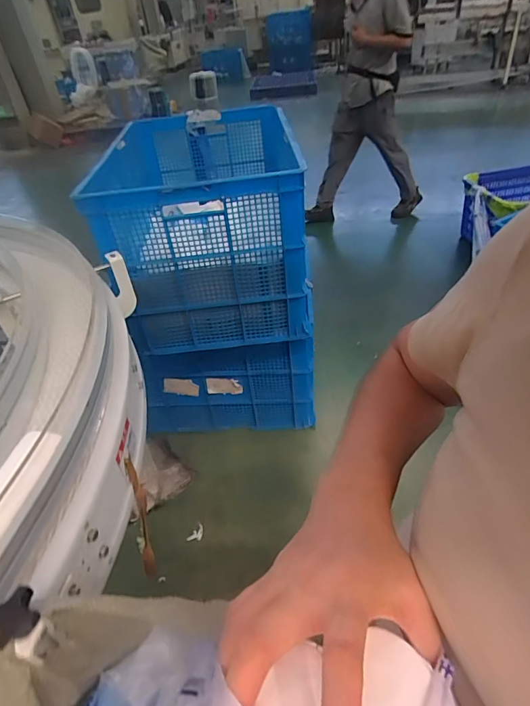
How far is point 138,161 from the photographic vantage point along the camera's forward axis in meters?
1.509

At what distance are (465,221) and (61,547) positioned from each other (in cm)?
277.0

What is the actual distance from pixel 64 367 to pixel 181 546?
0.802 metres

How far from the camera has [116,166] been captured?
4.737ft

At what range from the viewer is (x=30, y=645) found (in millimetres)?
372

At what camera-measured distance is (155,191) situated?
37.28 inches

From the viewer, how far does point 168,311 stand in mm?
1175

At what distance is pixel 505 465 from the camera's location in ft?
0.689

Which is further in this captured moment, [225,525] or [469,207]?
[469,207]

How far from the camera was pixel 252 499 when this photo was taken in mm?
1476

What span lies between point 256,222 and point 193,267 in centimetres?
20.4

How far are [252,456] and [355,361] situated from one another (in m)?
0.725

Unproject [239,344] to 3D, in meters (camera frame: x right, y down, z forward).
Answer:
(-0.077, -0.027, 1.275)

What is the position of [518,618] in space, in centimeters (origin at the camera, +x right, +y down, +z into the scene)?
(12.5, 13.0, 21.0)

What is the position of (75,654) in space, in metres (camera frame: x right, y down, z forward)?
(-0.189, 0.299, 0.423)

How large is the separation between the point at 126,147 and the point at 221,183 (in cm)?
67.8

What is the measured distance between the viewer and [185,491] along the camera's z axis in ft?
4.763

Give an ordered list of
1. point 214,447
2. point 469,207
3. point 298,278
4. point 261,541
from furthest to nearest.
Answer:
point 469,207, point 214,447, point 261,541, point 298,278

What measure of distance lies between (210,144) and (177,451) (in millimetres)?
1199

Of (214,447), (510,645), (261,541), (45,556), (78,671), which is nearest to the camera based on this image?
(510,645)

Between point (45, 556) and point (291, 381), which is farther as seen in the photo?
point (291, 381)

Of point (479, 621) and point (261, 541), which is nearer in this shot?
point (479, 621)

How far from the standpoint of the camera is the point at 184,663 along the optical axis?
543mm
